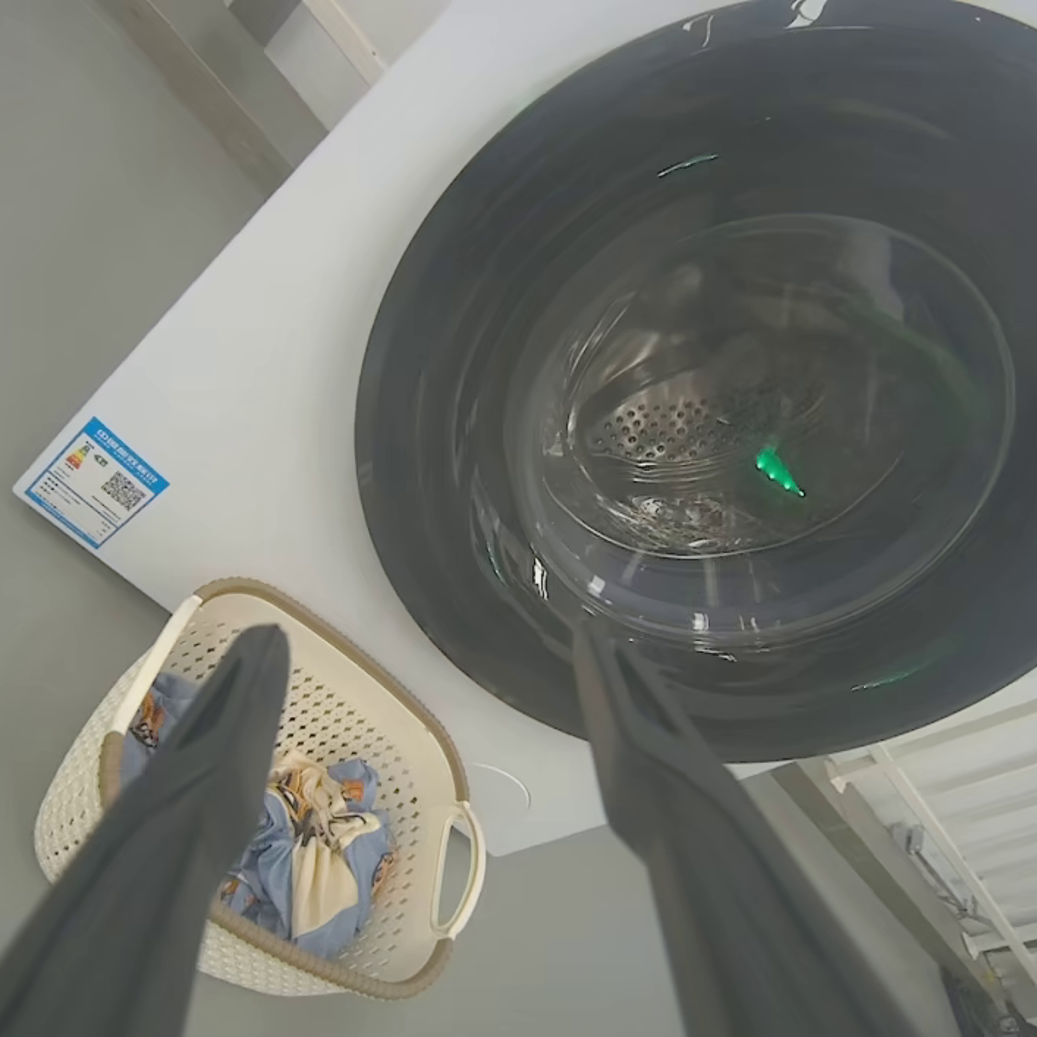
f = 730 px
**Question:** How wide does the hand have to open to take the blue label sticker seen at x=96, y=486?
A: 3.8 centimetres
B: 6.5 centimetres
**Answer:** B

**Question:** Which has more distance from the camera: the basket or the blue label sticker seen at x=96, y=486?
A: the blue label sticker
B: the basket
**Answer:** B

